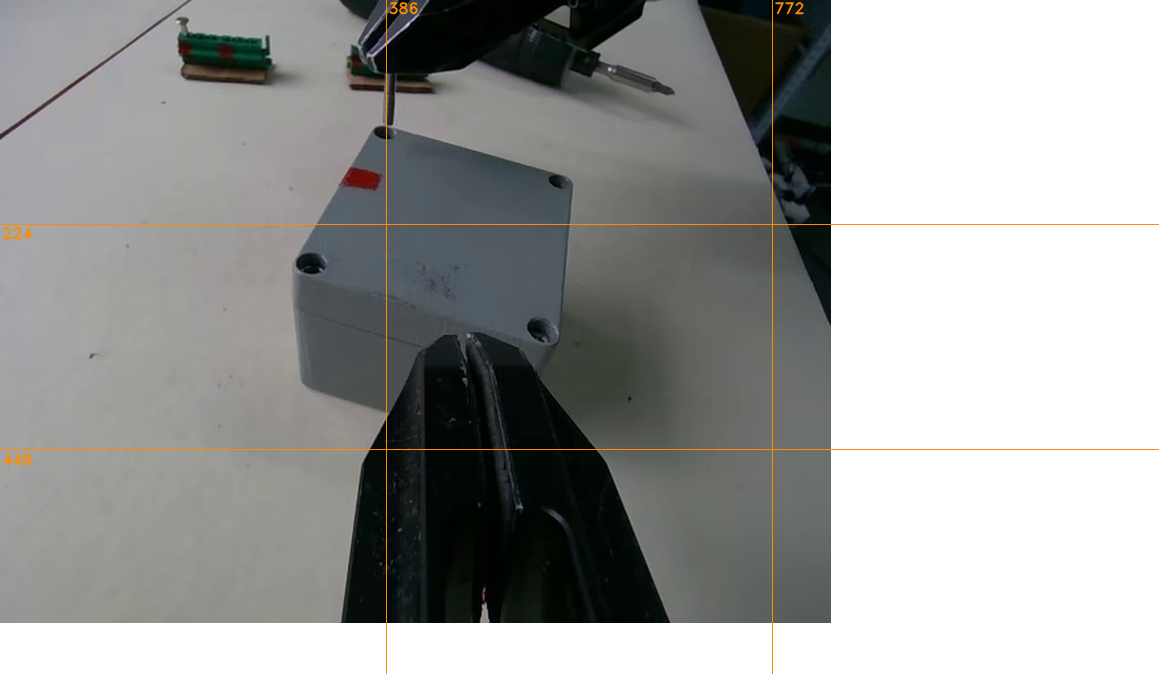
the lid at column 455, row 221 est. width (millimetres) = 69
